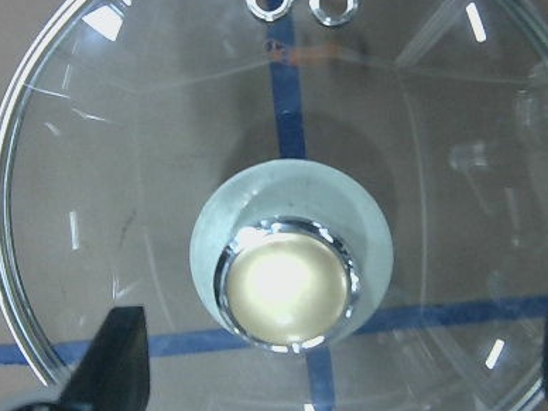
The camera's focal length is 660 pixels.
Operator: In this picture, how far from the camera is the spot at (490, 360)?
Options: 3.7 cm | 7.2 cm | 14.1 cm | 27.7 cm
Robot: 27.7 cm
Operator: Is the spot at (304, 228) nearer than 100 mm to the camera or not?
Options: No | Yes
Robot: No
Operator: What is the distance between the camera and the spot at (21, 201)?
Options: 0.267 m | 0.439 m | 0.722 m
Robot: 0.267 m
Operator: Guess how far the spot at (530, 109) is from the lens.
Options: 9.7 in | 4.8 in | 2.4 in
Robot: 9.7 in
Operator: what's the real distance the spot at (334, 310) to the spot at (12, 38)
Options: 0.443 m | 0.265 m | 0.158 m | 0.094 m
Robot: 0.158 m
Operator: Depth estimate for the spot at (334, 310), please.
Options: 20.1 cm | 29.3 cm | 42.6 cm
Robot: 20.1 cm
